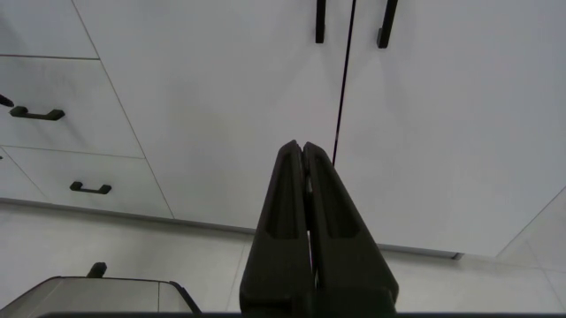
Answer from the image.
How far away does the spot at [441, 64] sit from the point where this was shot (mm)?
The depth is 357 mm.
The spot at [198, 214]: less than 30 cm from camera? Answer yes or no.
No.
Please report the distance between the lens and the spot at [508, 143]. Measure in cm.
Around 41.5 cm.
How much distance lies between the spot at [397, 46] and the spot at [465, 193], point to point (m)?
I get 0.298 m.
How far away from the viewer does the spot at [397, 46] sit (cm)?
Somewhere near 35.2 cm.
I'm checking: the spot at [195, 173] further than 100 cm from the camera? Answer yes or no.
No.
